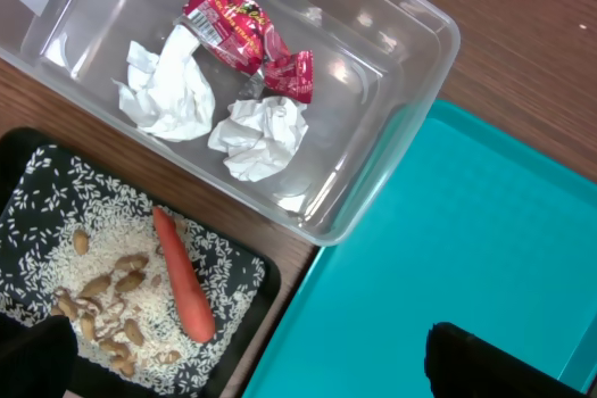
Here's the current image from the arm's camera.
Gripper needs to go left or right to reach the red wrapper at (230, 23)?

left

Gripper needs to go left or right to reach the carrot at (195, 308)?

left

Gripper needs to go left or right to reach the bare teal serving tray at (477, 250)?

right

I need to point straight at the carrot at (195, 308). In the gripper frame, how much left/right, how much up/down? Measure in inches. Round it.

left by 2 in, then down by 6 in

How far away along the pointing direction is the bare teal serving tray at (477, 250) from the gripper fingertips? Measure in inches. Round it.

approx. 9 in

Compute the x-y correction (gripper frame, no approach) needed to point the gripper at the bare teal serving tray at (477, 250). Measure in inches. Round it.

right by 9 in, then down by 5 in

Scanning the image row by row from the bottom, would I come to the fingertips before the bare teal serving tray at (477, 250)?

yes

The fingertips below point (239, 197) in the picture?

yes

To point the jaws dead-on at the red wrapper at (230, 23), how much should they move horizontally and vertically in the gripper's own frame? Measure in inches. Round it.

left by 1 in, then up by 3 in

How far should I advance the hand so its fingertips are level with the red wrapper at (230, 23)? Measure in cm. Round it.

approx. 28 cm

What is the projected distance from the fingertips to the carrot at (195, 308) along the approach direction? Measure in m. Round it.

approx. 0.18 m

